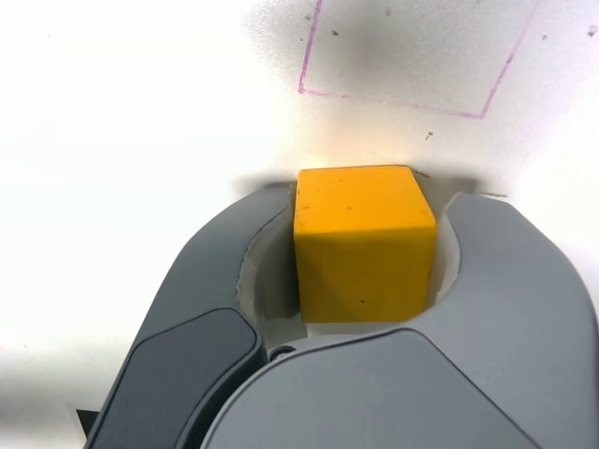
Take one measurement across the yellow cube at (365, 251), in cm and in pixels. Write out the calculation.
True span ≈ 5.4 cm
Edge pixels: (362, 167), (368, 322)
Span in the image = sqrt((368 - 362)^2 + (322 - 167)^2) = 155 px
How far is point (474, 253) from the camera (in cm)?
8.3
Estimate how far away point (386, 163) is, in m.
0.13
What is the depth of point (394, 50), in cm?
11.2
